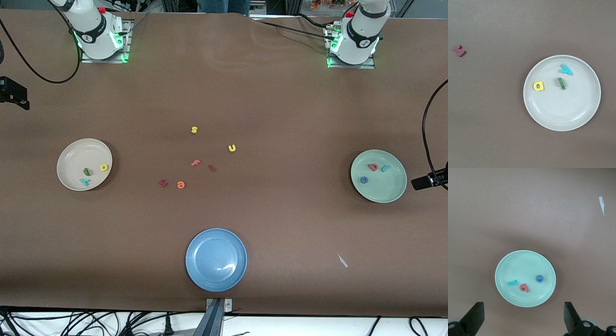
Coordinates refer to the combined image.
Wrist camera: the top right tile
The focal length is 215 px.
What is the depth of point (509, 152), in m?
0.61
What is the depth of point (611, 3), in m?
0.52
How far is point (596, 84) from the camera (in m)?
0.54
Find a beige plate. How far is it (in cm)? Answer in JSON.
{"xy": [562, 109], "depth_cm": 57.7}
